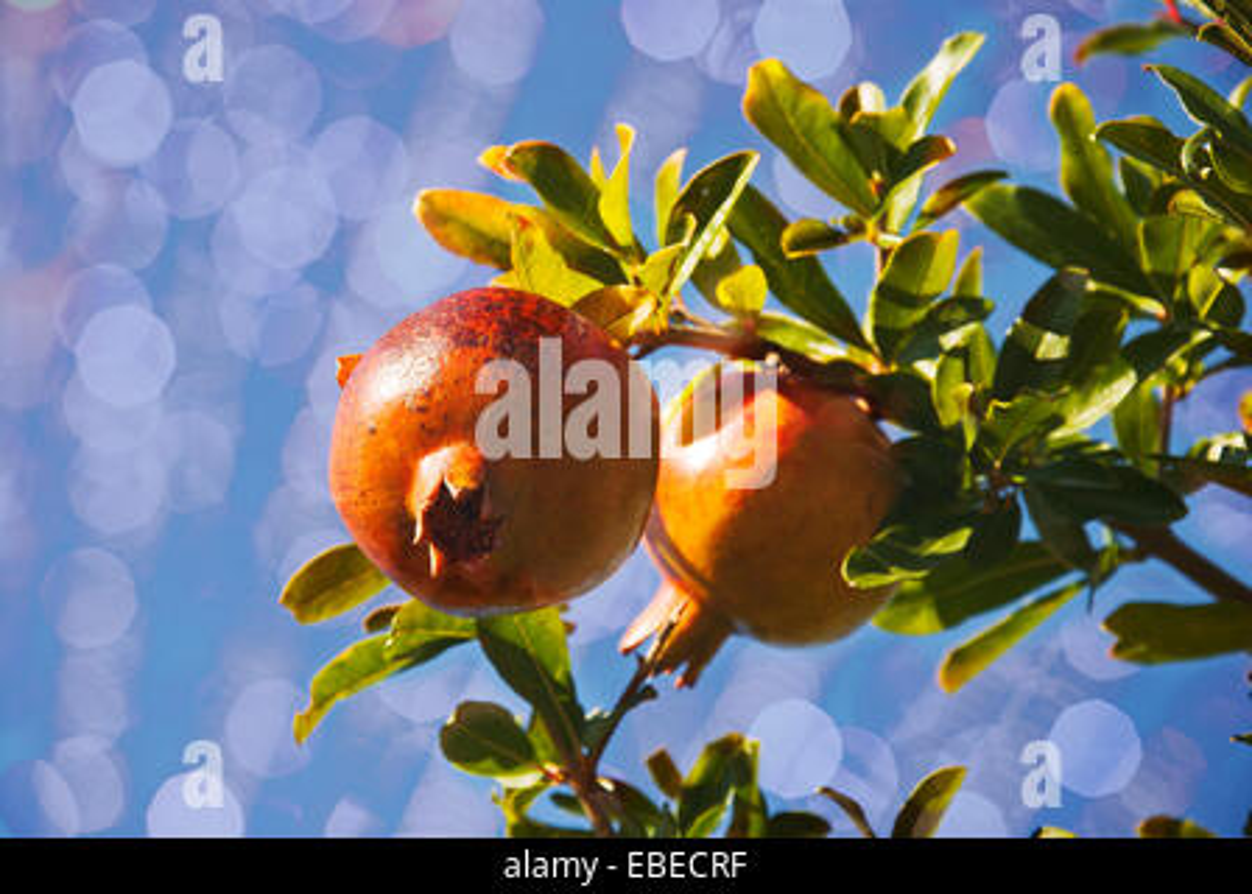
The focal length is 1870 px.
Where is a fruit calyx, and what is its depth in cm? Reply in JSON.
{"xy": [454, 509], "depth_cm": 38.5}
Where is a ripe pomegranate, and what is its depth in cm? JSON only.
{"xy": [473, 484], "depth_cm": 38.3}
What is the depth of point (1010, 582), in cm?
57.3
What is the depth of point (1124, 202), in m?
0.549
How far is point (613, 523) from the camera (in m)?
0.404
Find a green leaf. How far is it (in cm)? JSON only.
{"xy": [968, 590], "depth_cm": 56.9}
